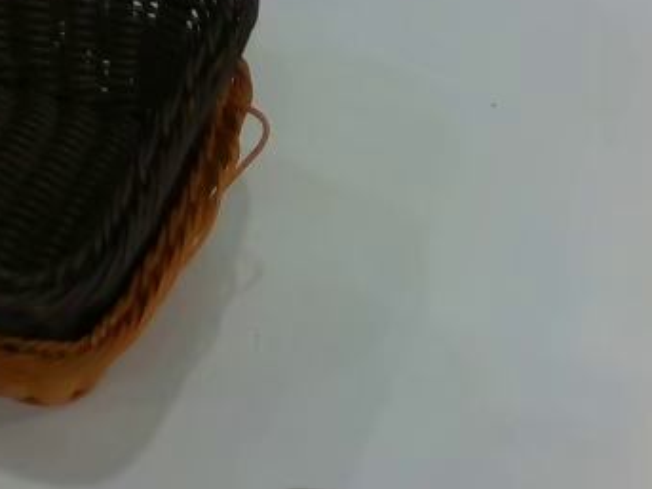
Of the surface at 73,274 and the surface at 390,84, which sits deeper in the scene?
Options: the surface at 390,84 | the surface at 73,274
=> the surface at 390,84
Compute the depth of the surface at 569,402 in camera coordinates.
Options: 264 centimeters | 56 centimeters | 157 centimeters | 94 centimeters
=> 56 centimeters
Tell me how far into the scene the surface at 595,2 sits, measured from the camera.
Options: 231 centimeters | 40 centimeters | 72 centimeters | 129 centimeters
=> 72 centimeters
Quick one: depth of the surface at 595,77?
Options: 32 centimeters | 69 centimeters
=> 69 centimeters
How far back from the lens is the surface at 145,396?
Options: 53 centimeters | 19 centimeters | 31 centimeters | 11 centimeters
=> 53 centimeters
